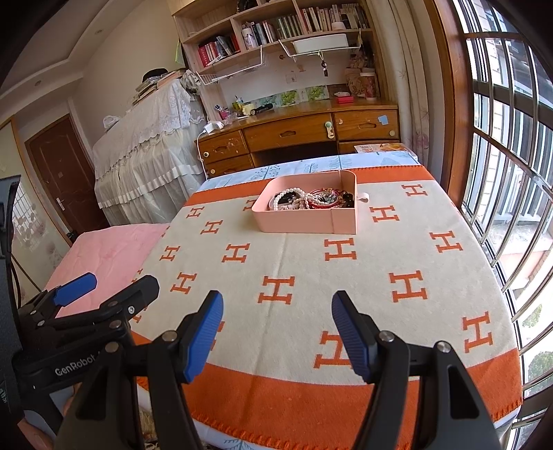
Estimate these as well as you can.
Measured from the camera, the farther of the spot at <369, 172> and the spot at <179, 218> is the spot at <179, 218>.
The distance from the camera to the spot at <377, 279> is 25 centimeters.
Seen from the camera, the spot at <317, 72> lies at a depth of 112 centimeters.
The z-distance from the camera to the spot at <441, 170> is 71 centimeters.
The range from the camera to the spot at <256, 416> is 16 centimeters.
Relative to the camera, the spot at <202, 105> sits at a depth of 124 centimeters.
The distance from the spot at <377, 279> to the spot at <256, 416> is 22 centimeters.
